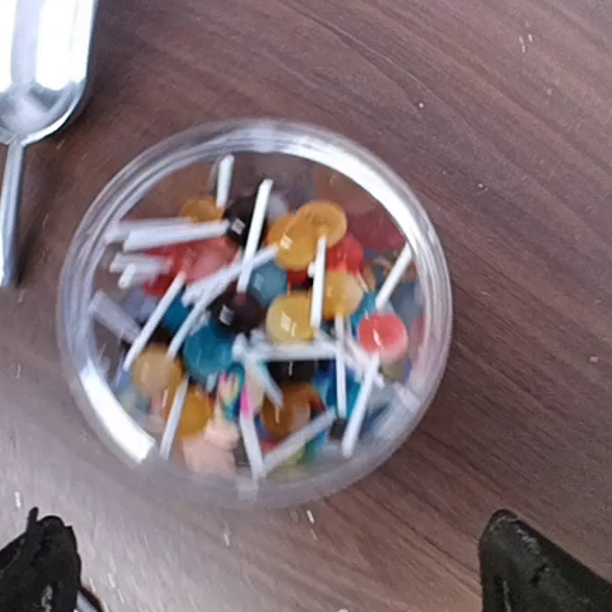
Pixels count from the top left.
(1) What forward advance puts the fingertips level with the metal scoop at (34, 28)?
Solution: About 0.145 m.
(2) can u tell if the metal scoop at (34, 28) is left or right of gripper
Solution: Left, judging by the image.
